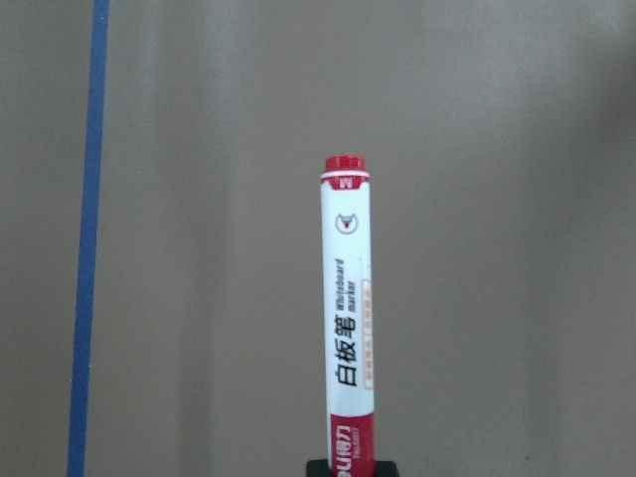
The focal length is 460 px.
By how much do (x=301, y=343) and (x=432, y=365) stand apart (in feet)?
0.270

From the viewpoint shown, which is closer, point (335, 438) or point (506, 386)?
point (335, 438)

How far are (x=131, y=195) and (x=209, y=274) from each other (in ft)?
0.221

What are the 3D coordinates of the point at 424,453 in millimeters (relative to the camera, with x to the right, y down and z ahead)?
(66, 131, 284)

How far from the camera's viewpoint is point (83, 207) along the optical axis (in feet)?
0.914

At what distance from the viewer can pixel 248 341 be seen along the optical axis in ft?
0.921

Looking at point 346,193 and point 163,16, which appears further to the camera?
point 163,16

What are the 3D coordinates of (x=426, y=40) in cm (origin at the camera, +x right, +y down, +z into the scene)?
(6.9, -12.7, 29.2)

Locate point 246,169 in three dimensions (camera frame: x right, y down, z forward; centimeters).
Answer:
(-4.4, -4.4, 28.4)

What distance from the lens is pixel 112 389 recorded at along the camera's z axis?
0.904 feet

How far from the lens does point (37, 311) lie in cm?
27.5

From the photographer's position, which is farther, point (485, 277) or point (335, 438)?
point (485, 277)

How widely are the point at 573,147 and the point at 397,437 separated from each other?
0.215 metres

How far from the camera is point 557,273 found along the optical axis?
292mm

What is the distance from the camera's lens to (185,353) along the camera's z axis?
0.914 ft

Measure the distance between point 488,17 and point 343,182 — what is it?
238 mm

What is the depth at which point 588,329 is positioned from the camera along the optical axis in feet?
0.956

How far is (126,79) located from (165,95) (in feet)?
0.084

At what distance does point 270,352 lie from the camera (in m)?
0.281

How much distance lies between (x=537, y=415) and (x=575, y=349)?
4.9 cm

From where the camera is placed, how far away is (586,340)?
0.291m
